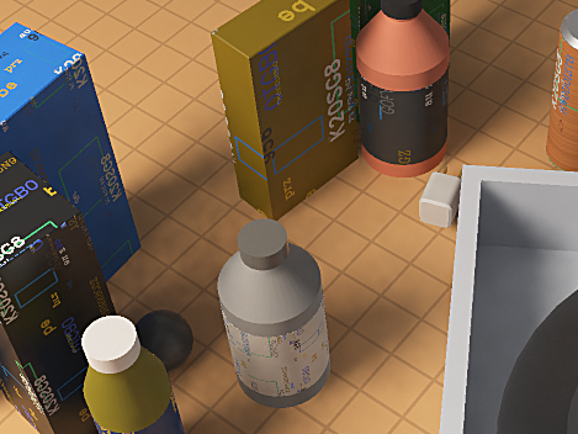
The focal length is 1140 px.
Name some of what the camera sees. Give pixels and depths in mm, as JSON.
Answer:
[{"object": "bottle", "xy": [275, 317], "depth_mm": 703}, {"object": "charger", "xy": [440, 199], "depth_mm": 851}, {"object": "ball", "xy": [165, 337], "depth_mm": 777}, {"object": "box", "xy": [24, 290], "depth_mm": 644}]

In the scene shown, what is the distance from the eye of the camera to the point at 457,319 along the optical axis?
72.2 cm

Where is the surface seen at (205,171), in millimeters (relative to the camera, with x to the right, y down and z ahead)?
(-67, -36, 927)

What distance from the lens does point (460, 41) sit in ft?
3.295

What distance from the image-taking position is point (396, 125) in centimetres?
86.1

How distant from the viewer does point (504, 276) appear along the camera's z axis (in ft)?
2.722

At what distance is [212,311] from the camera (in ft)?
2.745

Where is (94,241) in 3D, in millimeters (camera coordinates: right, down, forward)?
(-139, 17, 827)

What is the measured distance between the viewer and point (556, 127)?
866mm

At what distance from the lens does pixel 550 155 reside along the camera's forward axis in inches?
35.20

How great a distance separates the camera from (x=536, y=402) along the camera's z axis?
620mm

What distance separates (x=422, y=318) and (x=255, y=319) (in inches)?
6.33

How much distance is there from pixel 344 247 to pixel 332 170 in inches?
2.81
